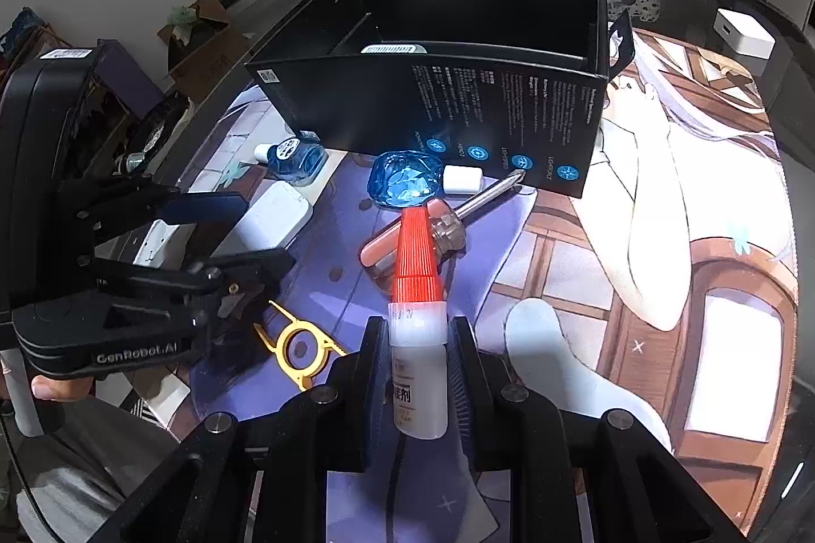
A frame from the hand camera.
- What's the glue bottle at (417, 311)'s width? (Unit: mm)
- It's about 19 mm across.
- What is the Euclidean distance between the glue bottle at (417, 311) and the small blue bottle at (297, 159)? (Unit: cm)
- Looks like 12.8 cm.
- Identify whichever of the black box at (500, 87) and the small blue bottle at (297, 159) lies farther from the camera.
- That's the small blue bottle.
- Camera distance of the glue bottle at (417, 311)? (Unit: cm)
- Somewhere near 11.0 cm.
